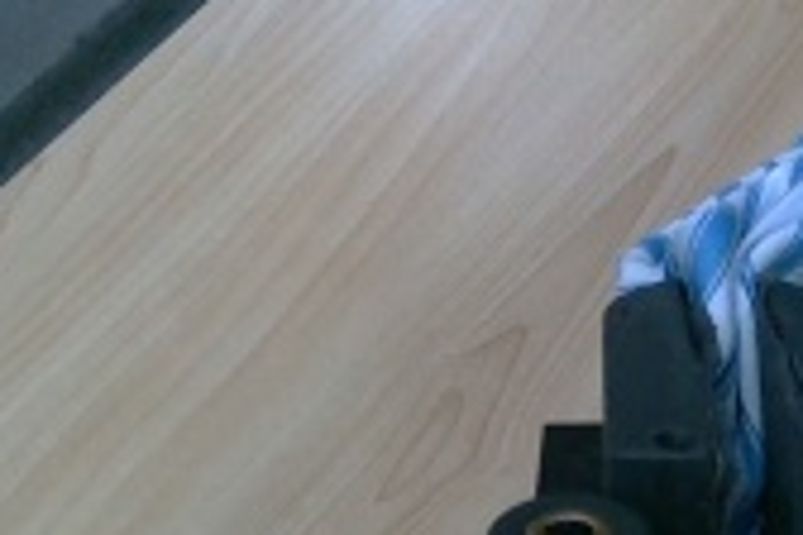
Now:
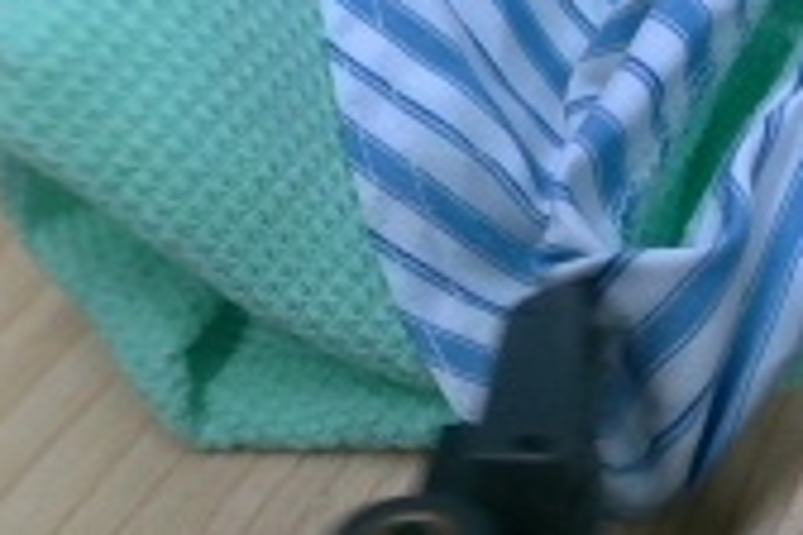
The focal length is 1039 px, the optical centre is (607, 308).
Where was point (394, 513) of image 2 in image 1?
on the gripper
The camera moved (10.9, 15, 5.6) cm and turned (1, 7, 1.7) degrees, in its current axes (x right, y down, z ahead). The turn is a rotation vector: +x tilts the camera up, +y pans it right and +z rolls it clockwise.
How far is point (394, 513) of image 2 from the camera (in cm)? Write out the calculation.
Same point in image 1: it moves with the camera, so can't triangulate
Estimated depth ≈ 7.2 cm
